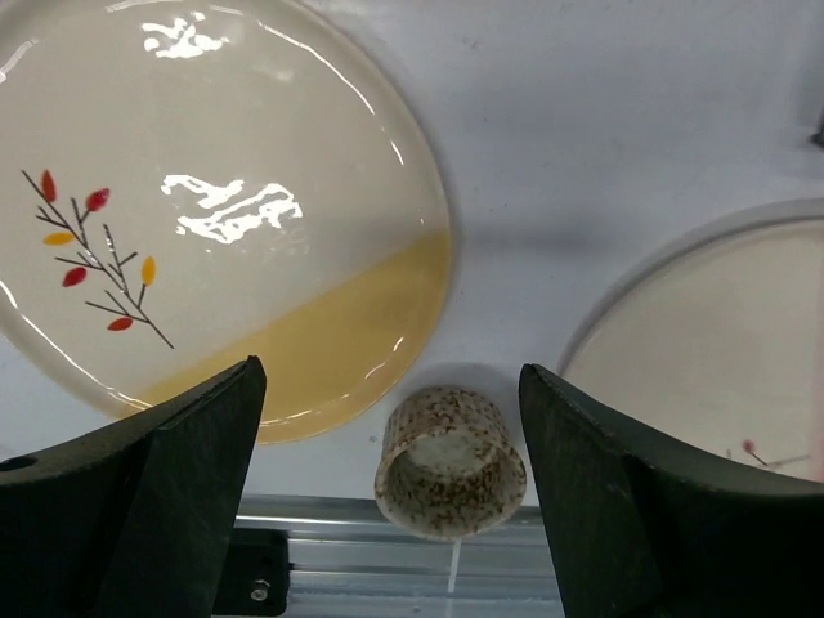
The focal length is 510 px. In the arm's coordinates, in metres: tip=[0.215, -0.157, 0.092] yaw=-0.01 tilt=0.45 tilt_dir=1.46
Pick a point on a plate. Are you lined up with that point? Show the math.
Plate: pixel (222, 186)
Where the gripper would land: (389, 272)
Gap right in the image ≈ -0.069 m
Gap up in the image ≈ 0.037 m
Image right, in the arm's axes = (cos(yaw), sin(yaw)) = (cos(-0.01), sin(-0.01)) = (1.000, -0.010)
Image up, in the arm's axes = (-sin(yaw), cos(yaw)) = (0.010, 1.000)
Move = gap right · image right + gap up · image up = -0.069 · (1.000, -0.010) + 0.037 · (0.010, 1.000) = (-0.069, 0.038) m
New position = tip + move = (0.215, -0.157) + (-0.069, 0.038) = (0.146, -0.119) m
Length of the move = √((-0.069)² + 0.038²) = 0.079 m
Lined up (within 0.02 m)? 0.079 ≥ 0.02, so no
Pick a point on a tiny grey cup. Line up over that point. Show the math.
Tiny grey cup: pixel (451, 477)
Where the gripper would land: (389, 272)
Gap right in the image ≈ 0.033 m
Gap up in the image ≈ -0.123 m
Image right, in the arm's axes = (cos(yaw), sin(yaw)) = (cos(-0.01), sin(-0.01)) = (1.000, -0.010)
Image up, in the arm's axes = (-sin(yaw), cos(yaw)) = (0.010, 1.000)
Move = gap right · image right + gap up · image up = 0.033 · (1.000, -0.010) + (-0.123) · (0.010, 1.000) = (0.032, -0.123) m
New position = tip + move = (0.215, -0.157) + (0.032, -0.123) = (0.247, -0.280) m
Length of the move = √(0.032² + (-0.123)²) = 0.127 m
Lined up to begin with (within 0.02 m)? 0.127 ≥ 0.02, so no
